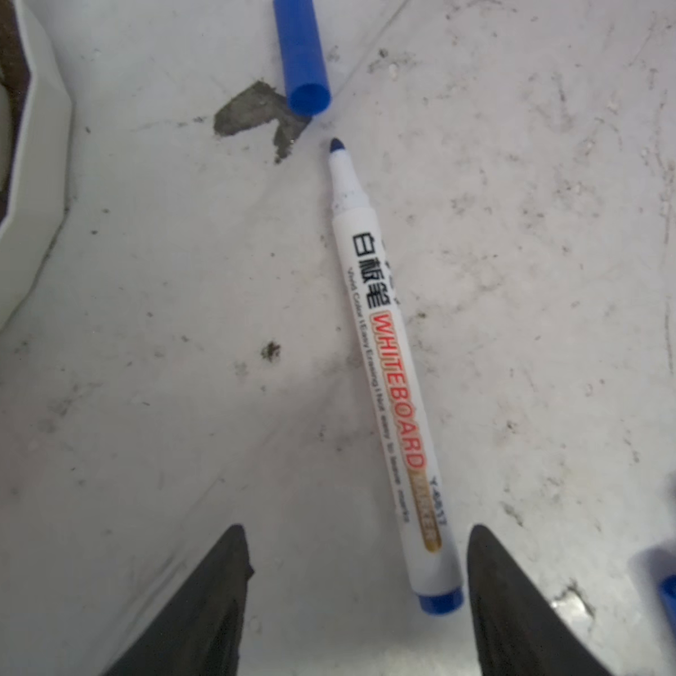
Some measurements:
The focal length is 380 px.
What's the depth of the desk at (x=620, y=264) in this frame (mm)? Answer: It's roughly 116 mm from the lens.
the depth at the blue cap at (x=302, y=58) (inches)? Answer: Maybe 4.5 in.
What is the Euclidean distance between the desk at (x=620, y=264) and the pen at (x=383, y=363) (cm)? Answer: About 7.9 cm apart.
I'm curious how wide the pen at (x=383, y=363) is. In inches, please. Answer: About 0.5 in, judging by the image.
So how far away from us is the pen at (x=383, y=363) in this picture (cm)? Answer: Looks like 10.4 cm.
